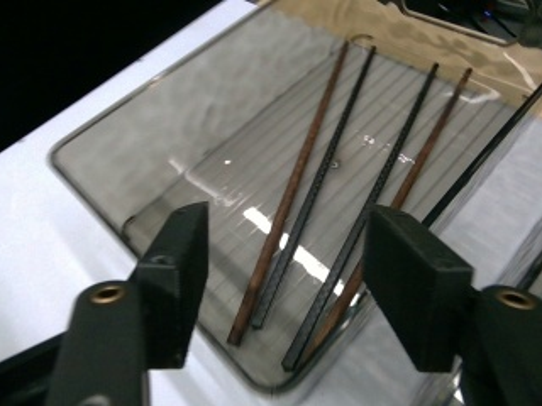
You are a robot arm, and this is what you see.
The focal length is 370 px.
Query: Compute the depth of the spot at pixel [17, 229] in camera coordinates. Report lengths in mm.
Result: 245 millimeters or so.
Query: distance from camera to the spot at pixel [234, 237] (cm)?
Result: The camera is 22.3 centimeters from the spot at pixel [234, 237].
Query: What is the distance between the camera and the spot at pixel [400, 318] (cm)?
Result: The spot at pixel [400, 318] sits about 8.3 centimeters away.
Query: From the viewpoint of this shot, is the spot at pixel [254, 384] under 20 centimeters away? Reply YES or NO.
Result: YES
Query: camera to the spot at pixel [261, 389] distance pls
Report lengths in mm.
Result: Estimated at 109 millimeters.
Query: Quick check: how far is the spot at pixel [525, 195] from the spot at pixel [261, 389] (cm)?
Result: About 19.4 centimeters.
